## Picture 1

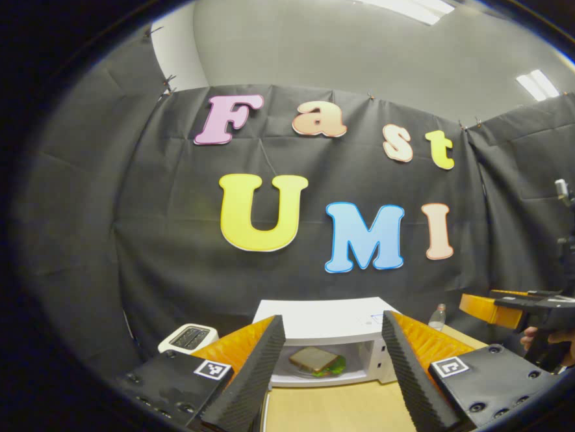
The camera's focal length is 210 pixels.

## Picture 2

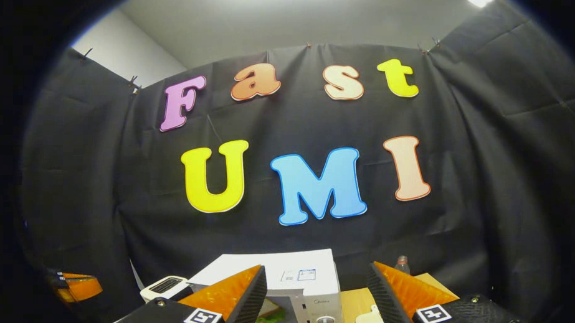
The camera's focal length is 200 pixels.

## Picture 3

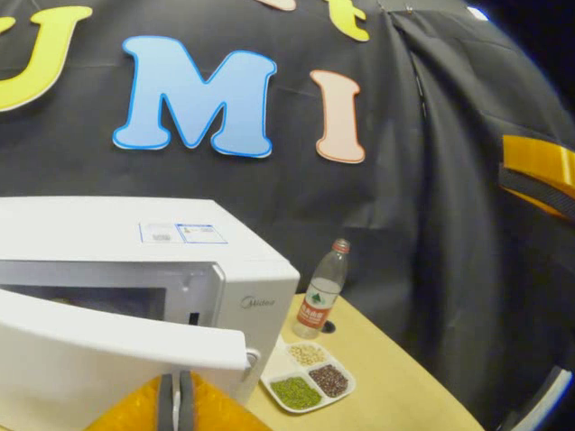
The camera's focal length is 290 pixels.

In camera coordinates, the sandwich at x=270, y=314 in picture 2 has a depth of 44.2 cm.
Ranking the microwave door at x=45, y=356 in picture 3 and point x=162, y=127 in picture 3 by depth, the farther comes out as point x=162, y=127 in picture 3.
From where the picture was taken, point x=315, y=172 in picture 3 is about 74.4 cm away.
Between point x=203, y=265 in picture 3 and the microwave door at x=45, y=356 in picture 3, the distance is 15.6 cm.
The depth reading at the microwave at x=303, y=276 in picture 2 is 41.7 cm.
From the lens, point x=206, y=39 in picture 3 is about 53.9 cm away.
